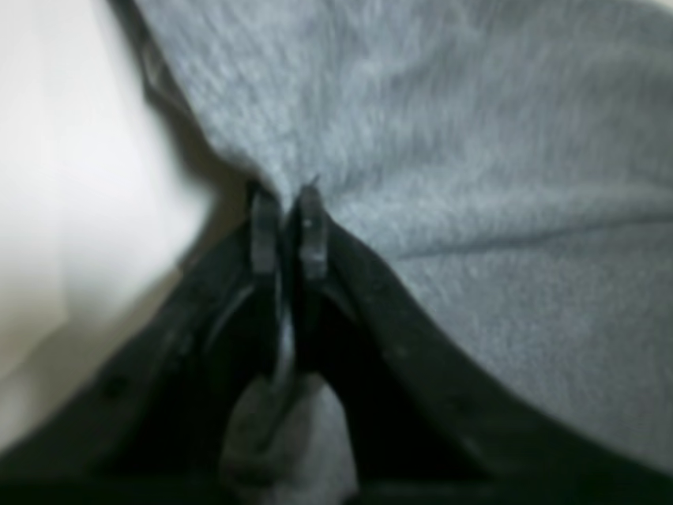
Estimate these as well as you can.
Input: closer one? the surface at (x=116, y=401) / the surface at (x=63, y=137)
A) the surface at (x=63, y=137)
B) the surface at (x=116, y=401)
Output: B) the surface at (x=116, y=401)
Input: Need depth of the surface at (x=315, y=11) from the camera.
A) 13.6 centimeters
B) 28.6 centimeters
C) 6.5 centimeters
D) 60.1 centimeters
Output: A) 13.6 centimeters
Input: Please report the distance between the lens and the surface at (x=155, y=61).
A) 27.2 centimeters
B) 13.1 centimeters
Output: B) 13.1 centimeters
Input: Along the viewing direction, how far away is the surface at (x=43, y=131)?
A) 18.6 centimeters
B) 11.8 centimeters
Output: B) 11.8 centimeters
